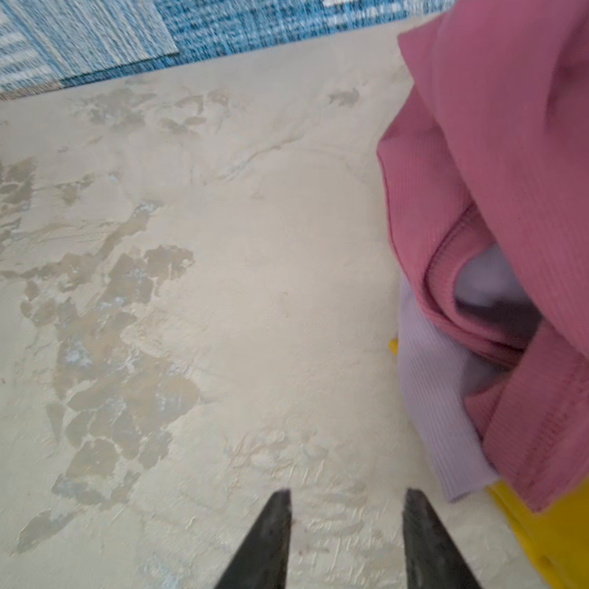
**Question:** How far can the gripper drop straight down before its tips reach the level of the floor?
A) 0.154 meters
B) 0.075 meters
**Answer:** B

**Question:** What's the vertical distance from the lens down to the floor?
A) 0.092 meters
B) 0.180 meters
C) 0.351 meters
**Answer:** B

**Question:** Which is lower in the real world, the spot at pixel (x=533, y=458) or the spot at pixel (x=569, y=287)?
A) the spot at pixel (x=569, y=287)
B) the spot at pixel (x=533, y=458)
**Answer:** B

